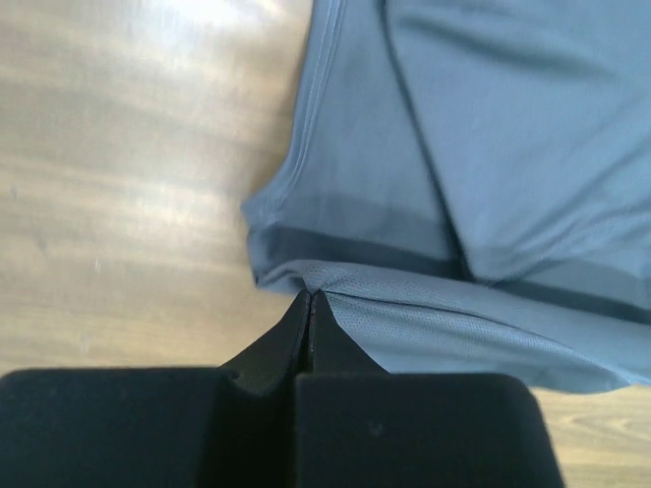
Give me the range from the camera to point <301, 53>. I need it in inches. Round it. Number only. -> 7
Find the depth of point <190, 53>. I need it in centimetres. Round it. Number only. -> 16
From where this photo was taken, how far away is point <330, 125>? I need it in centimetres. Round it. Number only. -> 18
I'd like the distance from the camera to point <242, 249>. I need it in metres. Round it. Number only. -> 0.20
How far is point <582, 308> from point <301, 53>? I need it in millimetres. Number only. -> 213
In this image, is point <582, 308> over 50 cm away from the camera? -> Nope
